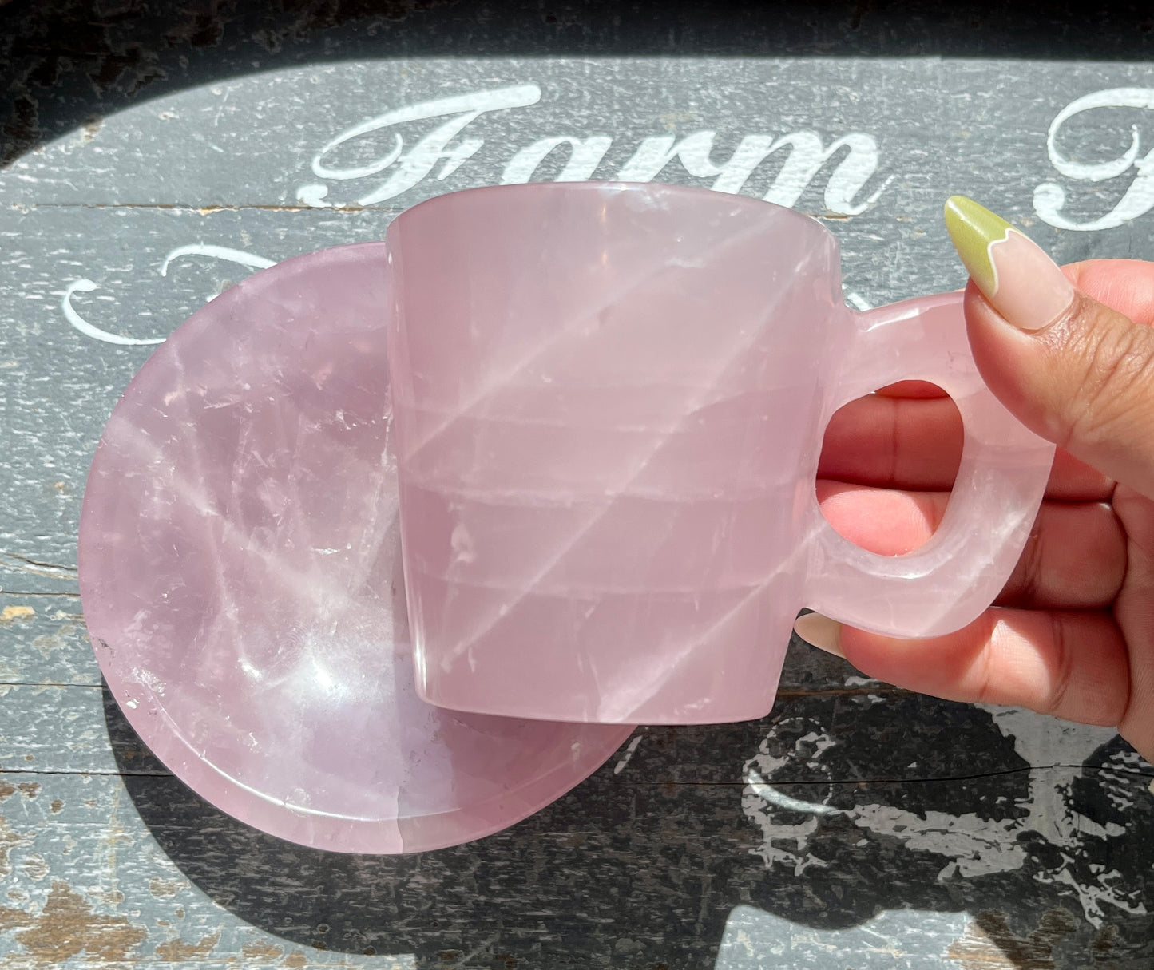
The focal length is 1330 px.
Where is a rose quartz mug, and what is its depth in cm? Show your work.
Pixel: (659, 451)
Endpoints: (391, 391), (1029, 529)
Size in the image = sqrt((1029 - 391)**2 + (529 - 391)**2) = 653 px
Physical size ~ 9.5 cm
Distance from the camera = focal length * physical size / size in the image = 1330 * 9.5 / 653 = 19.3 cm
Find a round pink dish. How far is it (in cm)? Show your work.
Pixel: (287, 580)
Endpoints: (191, 318), (389, 853)
Size in the image = sqrt((389 - 191)**2 + (853 - 318)**2) = 570 px
Physical size ~ 10.3 cm
Distance from the camera = focal length * physical size / size in the image = 1330 * 10.3 / 570 = 24.0 cm
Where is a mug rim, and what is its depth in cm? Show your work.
Pixel: (629, 186)
Endpoints: (397, 213), (837, 238)
Size in the image = sqrt((837 - 397)**2 + (238 - 213)**2) = 441 px
Physical size ~ 6.2 cm
Distance from the camera = focal length * physical size / size in the image = 1330 * 6.2 / 441 = 18.7 cm
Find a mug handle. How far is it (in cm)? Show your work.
Pixel: (974, 497)
Endpoints: (921, 635), (949, 294)
Size in the image = sqrt((949 - 921)**2 + (635 - 294)**2) = 342 px
Physical size ~ 5.4 cm
Distance from the camera = focal length * physical size / size in the image = 1330 * 5.4 / 342 = 21.0 cm
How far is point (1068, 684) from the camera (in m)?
0.251
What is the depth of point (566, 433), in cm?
18.9
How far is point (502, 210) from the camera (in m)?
0.186
